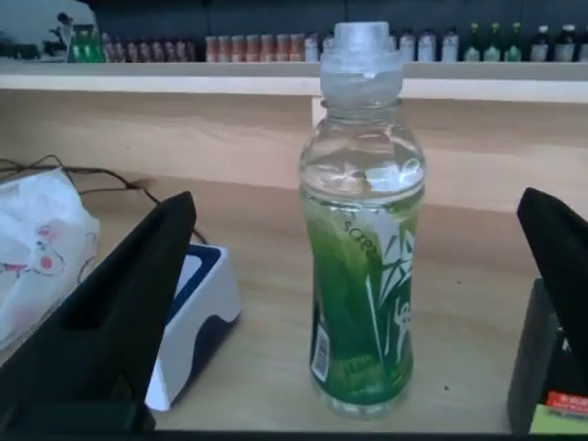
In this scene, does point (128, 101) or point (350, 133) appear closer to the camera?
point (350, 133)

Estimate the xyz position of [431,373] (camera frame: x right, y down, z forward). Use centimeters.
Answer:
(11.3, 12.6, 33.3)

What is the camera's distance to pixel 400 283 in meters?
0.237

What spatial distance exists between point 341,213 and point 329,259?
3.2 cm

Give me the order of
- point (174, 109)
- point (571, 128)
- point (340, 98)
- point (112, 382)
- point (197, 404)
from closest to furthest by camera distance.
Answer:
point (112, 382)
point (340, 98)
point (197, 404)
point (571, 128)
point (174, 109)

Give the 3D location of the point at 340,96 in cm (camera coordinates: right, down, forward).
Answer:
(2.3, -6.0, 20.1)

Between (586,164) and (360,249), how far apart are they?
397 mm

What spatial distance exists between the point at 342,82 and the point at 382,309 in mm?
129

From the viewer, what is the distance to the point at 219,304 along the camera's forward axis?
35.4cm

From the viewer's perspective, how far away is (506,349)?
1.138 feet

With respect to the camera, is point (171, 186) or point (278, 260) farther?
point (171, 186)

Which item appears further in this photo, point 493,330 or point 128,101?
point 128,101

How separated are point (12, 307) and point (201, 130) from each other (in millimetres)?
371

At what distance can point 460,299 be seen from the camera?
406 mm

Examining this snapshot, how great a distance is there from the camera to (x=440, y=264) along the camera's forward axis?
0.456 metres

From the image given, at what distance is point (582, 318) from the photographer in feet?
0.289

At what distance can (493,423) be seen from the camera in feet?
0.943

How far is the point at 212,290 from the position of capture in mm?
341

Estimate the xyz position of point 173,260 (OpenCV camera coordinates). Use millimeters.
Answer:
(-30, 10, 108)

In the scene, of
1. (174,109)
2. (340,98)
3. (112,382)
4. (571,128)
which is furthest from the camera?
(174,109)

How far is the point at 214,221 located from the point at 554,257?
508 mm

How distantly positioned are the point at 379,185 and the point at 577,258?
119 mm

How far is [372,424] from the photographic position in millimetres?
291
